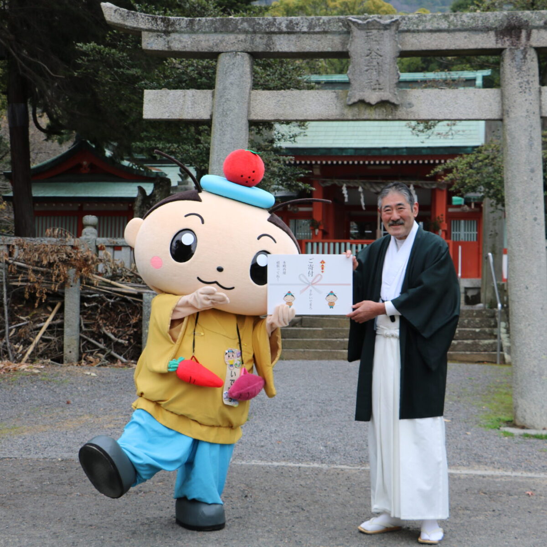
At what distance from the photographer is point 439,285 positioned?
137 inches

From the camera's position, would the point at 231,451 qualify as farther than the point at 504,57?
No

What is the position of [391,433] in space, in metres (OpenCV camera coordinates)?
(0.66, 0.89, 3.49)

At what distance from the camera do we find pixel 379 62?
238 inches

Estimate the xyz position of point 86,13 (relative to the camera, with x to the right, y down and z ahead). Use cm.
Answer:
(-347, -483, 1162)

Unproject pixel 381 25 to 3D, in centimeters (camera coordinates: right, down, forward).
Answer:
(105, -241, 607)

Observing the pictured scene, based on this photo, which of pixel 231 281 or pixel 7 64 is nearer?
pixel 231 281

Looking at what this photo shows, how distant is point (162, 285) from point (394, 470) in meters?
1.65

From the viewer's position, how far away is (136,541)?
3.31 m

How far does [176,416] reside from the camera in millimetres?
3404

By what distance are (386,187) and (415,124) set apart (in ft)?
36.4

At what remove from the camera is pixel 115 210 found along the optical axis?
16156 mm

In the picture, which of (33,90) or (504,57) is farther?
(33,90)

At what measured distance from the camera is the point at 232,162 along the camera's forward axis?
12.0ft

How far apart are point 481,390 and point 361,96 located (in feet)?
14.3

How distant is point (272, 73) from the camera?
11.0 m

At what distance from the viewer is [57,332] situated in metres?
9.04

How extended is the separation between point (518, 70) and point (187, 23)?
3221 millimetres

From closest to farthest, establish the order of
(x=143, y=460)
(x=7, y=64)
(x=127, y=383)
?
(x=143, y=460)
(x=127, y=383)
(x=7, y=64)

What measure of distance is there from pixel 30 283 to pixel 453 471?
632cm

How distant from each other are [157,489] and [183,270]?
1.73m

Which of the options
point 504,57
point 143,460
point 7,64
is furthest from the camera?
point 7,64

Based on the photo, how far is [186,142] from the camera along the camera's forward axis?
11.7 metres
